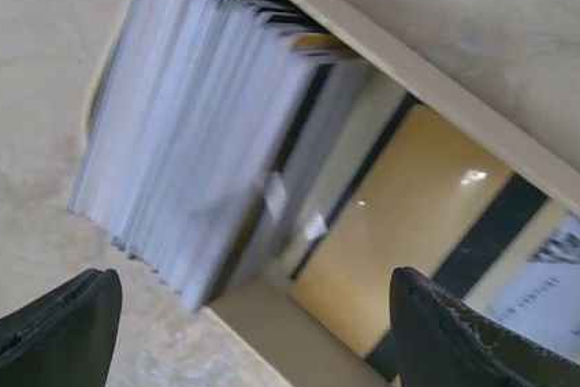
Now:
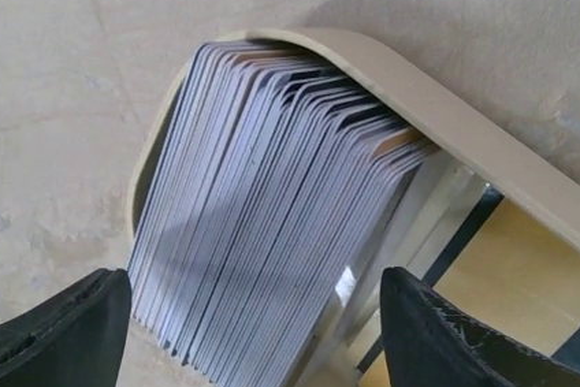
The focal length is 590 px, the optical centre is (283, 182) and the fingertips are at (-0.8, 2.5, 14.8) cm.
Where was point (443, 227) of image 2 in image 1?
[365, 138]
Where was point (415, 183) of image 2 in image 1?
[332, 84]
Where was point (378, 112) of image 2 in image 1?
[302, 20]
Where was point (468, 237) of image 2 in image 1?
[385, 146]
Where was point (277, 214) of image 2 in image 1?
[211, 106]
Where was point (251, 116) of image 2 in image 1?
[189, 22]
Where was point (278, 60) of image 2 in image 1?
out of view
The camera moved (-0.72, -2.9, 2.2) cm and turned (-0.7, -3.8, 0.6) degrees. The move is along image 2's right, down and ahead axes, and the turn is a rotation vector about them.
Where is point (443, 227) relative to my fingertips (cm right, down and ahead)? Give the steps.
In image 1: (365, 138)
Lens distortion: small
Without the rotation = (365, 138) rotated by (0.7, 3.8, -0.6) degrees = (405, 129)
Shift in y = 129 − 227 = -98 px
Pixels from centre = 129 − 182 = -53 px
Depth = (focal length × move down − pixels from centre × move ahead) ÷ shift = (590 × (-2.9) − (-53) × 2.2) ÷ (-98) = (-1711 − (-116.6)) ÷ (-98) = -1594.4 ÷ (-98) = 16.3 cm
Right of the camera = (x − centre x) × depth ÷ focal length = (443 − 283) × 16.3 ÷ 590 = 4.4 cm
Down from the camera = (y − centre y) × depth ÷ focal length = (227 − 182) × 16.3 ÷ 590 = 1.2 cm
Offset = (right, down, depth) − fingertips = (4.4, 1.2, 16.3) − (-0.8, 2.5, 14.8) = (5.2, -1.3, 1.5) cm
Would the fingertips close on that exact spot? no
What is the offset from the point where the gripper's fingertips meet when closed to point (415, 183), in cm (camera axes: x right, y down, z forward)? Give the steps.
In image 1: (332, 84)
Lens distortion: small
Without the rotation = (332, 84) rotated by (0.7, 3.8, -0.6) degrees = (371, 75)
Shift in y = 75 − 183 = -108 px
Pixels from centre = 75 − 182 = -107 px
Depth = (focal length × move down − pixels from centre × move ahead) ÷ shift = (590 × (-2.9) − (-107) × 2.2) ÷ (-108) = (-1711 − (-235.4)) ÷ (-108) = -1475.6 ÷ (-108) = 13.7 cm
Right of the camera = (x − centre x) × depth ÷ focal length = (415 − 283) × 13.7 ÷ 590 = 3.1 cm
Down from the camera = (y − centre y) × depth ÷ focal length = (183 − 182) × 13.7 ÷ 590 = 0.0 cm
Offset = (right, down, depth) − fingertips = (3.1, 0.0, 13.7) − (-0.8, 2.5, 14.8) = (3.9, -2.5, -1.1) cm
Would the fingertips close on that exact spot? no
